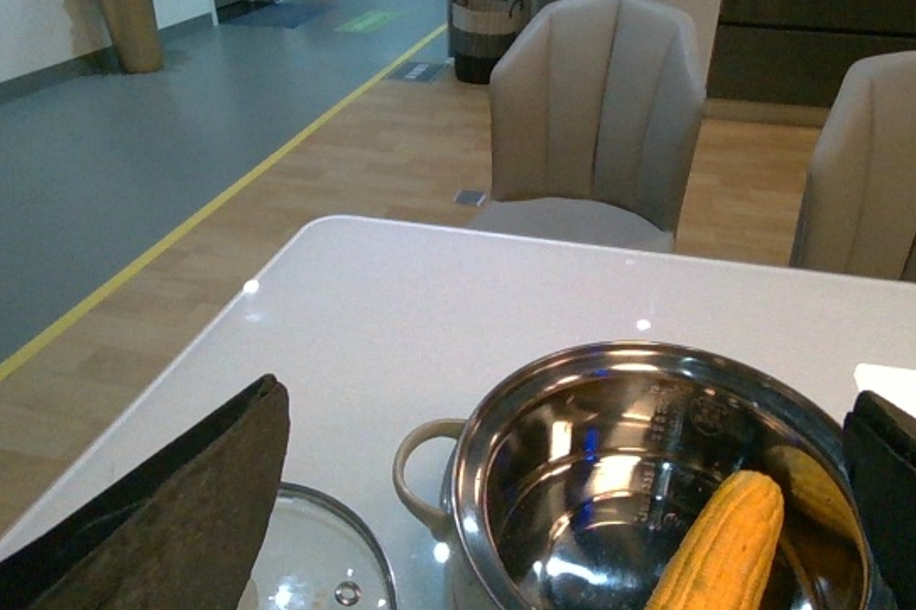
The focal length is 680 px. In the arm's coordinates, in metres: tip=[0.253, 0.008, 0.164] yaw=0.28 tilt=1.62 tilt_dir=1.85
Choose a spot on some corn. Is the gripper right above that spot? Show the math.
Corn: pixel (700, 609)
Where the gripper would land: below the image
Error right in the image ≈ 0.088 m
Error up in the image ≈ 0.120 m
Image right, in the arm's axes = (cos(yaw), sin(yaw)) = (cos(0.28), sin(0.28)) = (0.961, 0.276)
Image up, in the arm's axes = (-sin(yaw), cos(yaw)) = (-0.276, 0.961)
Move = error right × image right + error up × image up = 0.088 × (0.961, 0.276) + 0.120 × (-0.276, 0.961) = (0.051, 0.140) m
Target = tip + move = (0.253, 0.008) + (0.051, 0.140) = (0.304, 0.148) m
Distance to move = √(0.051² + 0.140²) = 0.149 m
Lined up (within 0.02 m)? 0.149 ≥ 0.02, so no
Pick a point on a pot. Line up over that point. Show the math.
Pot: pixel (583, 465)
Where the gripper would land: below the image
Error right in the image ≈ 0.053 m
Error up in the image ≈ 0.260 m
Image right, in the arm's axes = (cos(yaw), sin(yaw)) = (cos(0.28), sin(0.28)) = (0.961, 0.276)
Image up, in the arm's axes = (-sin(yaw), cos(yaw)) = (-0.276, 0.961)
Move = error right × image right + error up × image up = 0.053 × (0.961, 0.276) + 0.260 × (-0.276, 0.961) = (-0.021, 0.264) m
Target = tip + move = (0.253, 0.008) + (-0.021, 0.264) = (0.232, 0.272) m
Distance to move = √((-0.021)² + 0.264²) = 0.265 m
Already lined up (within 0.02 m)? 0.265 ≥ 0.02, so no
